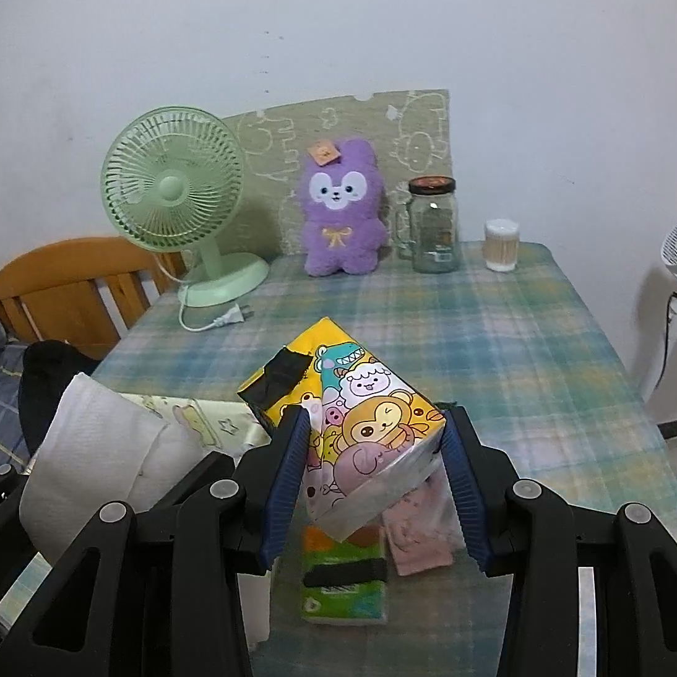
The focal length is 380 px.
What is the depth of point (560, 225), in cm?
64.4
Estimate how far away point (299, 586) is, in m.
0.220
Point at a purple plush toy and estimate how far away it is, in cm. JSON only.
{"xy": [341, 203], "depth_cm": 56.5}
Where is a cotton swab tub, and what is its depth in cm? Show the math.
Location: (502, 244)
Edges: (500, 272), (502, 218)
Size in pixels = √((502 - 500)² + (272 - 218)²) = 54 px
Physical size ≈ 8.3 cm
Distance from the camera = focal length × physical size / size in pixels = 380 × 8.3 / 54 = 58.4 cm
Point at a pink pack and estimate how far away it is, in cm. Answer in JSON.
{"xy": [418, 539], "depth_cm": 23.5}
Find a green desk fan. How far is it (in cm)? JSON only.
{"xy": [173, 192], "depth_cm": 43.9}
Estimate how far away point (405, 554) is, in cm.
23.1
